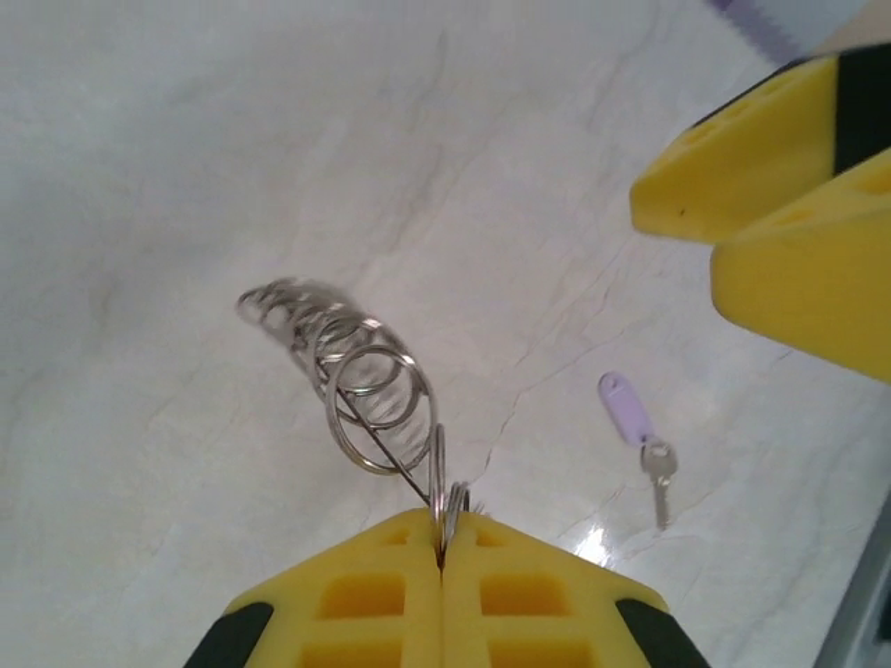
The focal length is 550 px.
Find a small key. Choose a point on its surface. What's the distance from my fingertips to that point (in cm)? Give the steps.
Where the fingertips would meet: at (442, 542), depth ≈ 9.3 cm
Small key: at (657, 455), depth ≈ 34.4 cm
Ahead = object depth − fingertip depth = 34.4 − 9.3 = 25.1 cm
Right of the fingertips ≈ 13.8 cm
Down from the fingertips ≈ 4.1 cm
Distance = √(ahead² + right² + down²) = √(25.1² + 13.8² + 4.1²) = 28.9 cm
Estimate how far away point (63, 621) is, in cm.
24.4
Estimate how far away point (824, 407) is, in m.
0.390
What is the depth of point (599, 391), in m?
0.346
